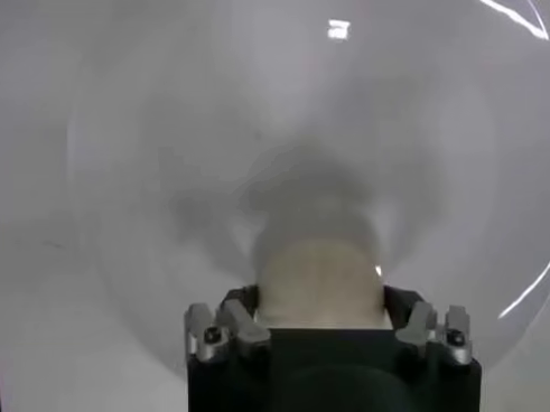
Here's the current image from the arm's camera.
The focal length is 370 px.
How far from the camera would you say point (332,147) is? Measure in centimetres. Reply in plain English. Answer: In this image, the depth of point (332,147) is roughly 24.3 cm.
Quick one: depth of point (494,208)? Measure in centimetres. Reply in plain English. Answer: From the lens, point (494,208) is about 24.1 cm away.
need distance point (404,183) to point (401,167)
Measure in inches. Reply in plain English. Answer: The real-world distance between point (404,183) and point (401,167) is approximately 0.4 in.
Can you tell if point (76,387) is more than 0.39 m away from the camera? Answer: nope
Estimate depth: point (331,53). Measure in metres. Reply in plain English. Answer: In this image, the depth of point (331,53) is roughly 0.239 m.
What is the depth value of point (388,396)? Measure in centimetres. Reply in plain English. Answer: Point (388,396) is at a depth of 12.0 cm.
